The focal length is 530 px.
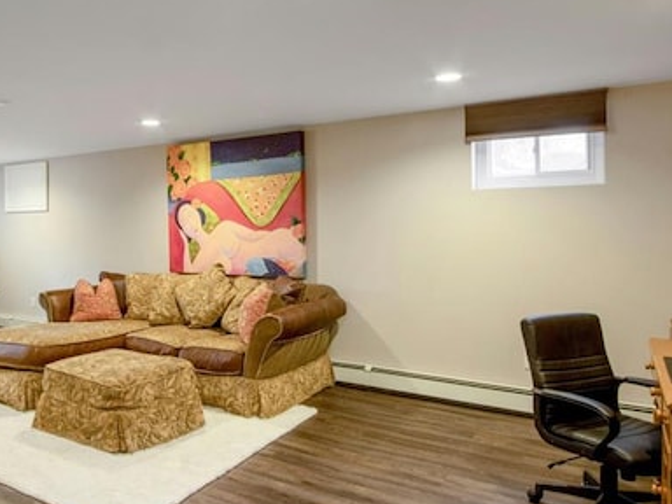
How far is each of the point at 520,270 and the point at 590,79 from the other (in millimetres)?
1406

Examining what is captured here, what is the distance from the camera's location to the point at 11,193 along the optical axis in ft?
22.1

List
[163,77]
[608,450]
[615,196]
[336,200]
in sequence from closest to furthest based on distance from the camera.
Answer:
1. [608,450]
2. [163,77]
3. [615,196]
4. [336,200]

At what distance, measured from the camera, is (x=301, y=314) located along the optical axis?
4.20 meters

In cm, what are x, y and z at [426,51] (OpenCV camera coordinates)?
(47, -109, 293)

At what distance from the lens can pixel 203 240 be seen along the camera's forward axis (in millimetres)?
5314

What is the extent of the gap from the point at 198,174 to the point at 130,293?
1.41 meters

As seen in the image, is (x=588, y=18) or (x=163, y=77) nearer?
(x=588, y=18)

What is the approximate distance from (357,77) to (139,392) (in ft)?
8.04

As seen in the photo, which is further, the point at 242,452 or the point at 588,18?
the point at 242,452

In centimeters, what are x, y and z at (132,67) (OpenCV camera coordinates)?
(-120, -108, 292)

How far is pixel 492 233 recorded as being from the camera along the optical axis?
4.30 meters

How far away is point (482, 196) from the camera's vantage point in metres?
4.31

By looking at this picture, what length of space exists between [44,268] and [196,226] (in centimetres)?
272

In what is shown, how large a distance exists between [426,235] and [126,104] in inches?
102

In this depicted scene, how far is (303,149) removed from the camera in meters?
4.90

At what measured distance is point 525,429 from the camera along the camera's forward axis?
3.98 meters

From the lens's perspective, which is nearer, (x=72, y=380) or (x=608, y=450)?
(x=608, y=450)

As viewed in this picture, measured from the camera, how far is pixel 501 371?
4.33 m

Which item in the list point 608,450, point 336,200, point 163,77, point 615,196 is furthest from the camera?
point 336,200

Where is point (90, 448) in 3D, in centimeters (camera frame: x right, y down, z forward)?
(-157, 125, 324)

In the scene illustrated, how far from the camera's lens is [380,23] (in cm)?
248

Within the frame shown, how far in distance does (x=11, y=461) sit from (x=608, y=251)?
13.6ft
